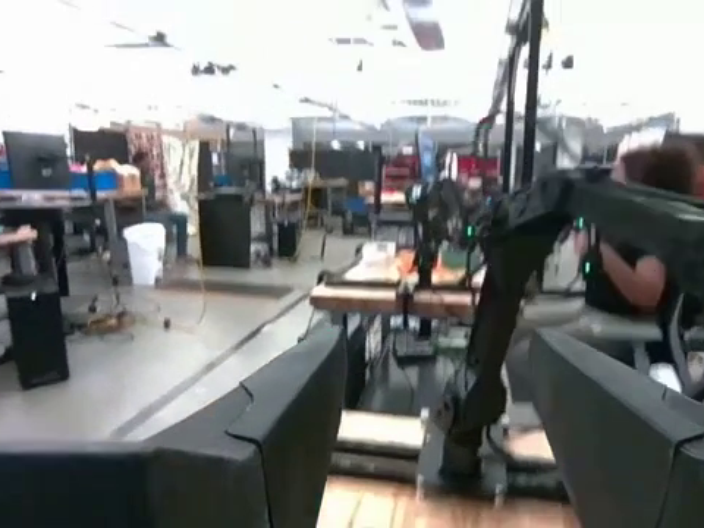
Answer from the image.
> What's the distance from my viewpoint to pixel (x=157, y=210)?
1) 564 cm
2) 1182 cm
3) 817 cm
1
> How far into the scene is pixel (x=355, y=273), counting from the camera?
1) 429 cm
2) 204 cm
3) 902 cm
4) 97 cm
2
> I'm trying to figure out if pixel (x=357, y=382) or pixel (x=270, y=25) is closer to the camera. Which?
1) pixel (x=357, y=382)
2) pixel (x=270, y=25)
1
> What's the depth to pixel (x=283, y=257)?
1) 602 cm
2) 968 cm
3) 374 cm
1
